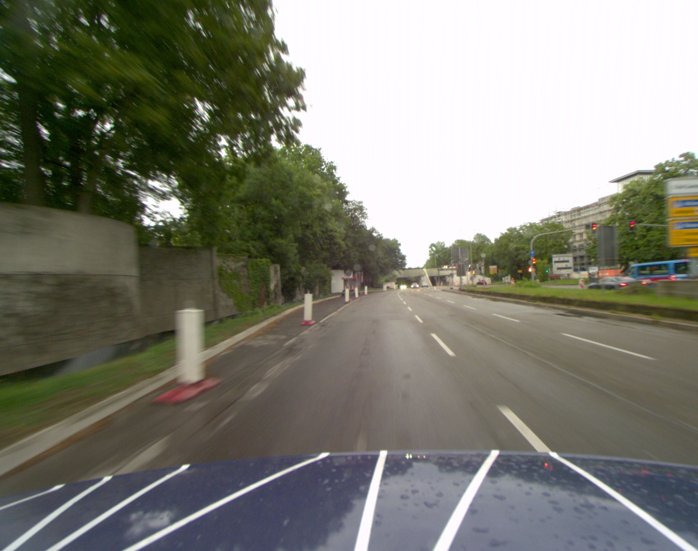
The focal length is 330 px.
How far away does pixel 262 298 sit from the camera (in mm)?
25579

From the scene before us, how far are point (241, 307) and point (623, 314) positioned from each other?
19.2 m

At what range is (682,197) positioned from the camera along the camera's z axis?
10.6 metres

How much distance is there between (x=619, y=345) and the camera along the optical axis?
7.49 m

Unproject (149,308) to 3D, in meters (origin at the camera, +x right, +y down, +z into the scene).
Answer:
(-8.03, 1.39, 14.52)

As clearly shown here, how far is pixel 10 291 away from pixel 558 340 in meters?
12.9

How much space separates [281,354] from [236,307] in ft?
42.8

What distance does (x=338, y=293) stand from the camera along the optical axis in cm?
4888

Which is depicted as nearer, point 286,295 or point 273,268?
point 273,268

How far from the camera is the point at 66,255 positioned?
848cm

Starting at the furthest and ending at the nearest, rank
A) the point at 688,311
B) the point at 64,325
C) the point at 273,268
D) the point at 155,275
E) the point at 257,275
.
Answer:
the point at 273,268, the point at 257,275, the point at 155,275, the point at 688,311, the point at 64,325

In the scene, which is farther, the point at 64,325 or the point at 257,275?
the point at 257,275

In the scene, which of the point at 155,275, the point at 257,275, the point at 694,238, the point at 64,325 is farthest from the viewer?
the point at 257,275

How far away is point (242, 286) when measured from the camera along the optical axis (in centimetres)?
2084

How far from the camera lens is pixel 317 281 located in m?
36.4

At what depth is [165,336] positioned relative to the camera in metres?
14.5

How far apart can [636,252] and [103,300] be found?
61755 mm

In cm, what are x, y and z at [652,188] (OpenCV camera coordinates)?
(4484, -1278, 4427)

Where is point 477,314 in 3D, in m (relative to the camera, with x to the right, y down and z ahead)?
(6.67, 1.99, 16.26)

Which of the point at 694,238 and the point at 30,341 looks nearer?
the point at 30,341

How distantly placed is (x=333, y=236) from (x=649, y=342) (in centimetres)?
3528

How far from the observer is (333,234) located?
134 feet

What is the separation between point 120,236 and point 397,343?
8.28 metres
